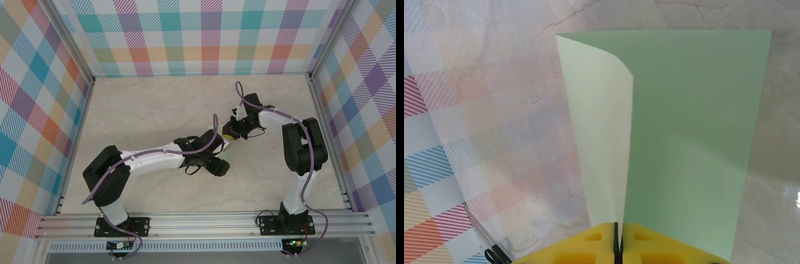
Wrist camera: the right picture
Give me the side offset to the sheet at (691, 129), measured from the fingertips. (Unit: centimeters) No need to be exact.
Roughly 3cm right.
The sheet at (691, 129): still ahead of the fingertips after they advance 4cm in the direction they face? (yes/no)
no
